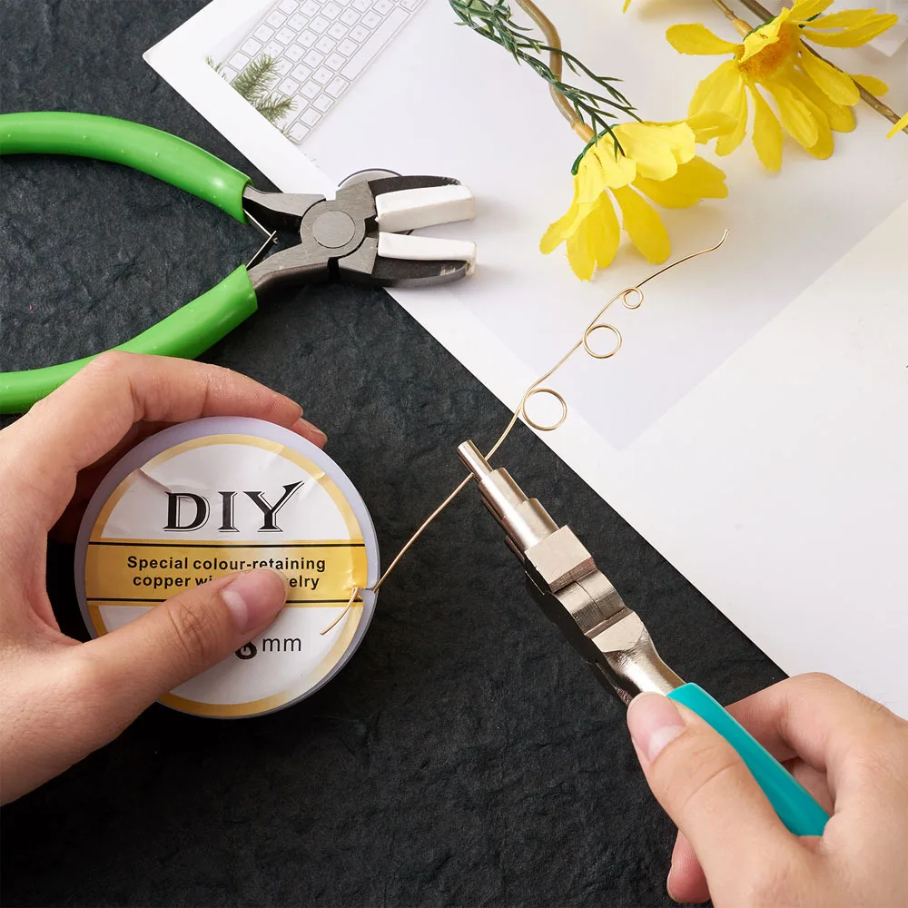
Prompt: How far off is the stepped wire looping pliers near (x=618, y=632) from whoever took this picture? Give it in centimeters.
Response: 31.7 cm or so.

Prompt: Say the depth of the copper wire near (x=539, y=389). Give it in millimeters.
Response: 399 mm or so.

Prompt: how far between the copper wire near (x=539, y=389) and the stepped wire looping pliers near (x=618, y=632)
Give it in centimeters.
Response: Close to 10.3 cm.

